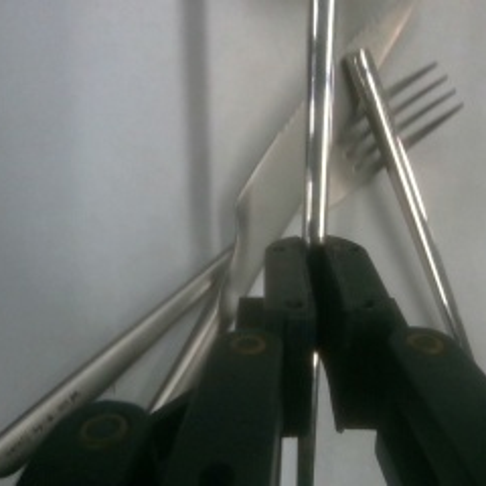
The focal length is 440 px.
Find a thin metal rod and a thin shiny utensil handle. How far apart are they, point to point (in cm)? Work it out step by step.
Thin metal rod: at (361, 65), depth ≈ 15.2 cm
Thin shiny utensil handle: at (9, 450), depth ≈ 14.0 cm
Difference in the image plane ≈ 17.2 cm
Depth difference = 15.2 - 14.0 = 1.2 cm
Distance = √(difference in the image plane² + depth difference²) = √(17.2² + 1.2²) = 17.2 cm
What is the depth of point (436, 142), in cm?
16.8
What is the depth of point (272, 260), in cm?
9.9
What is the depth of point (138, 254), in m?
0.146
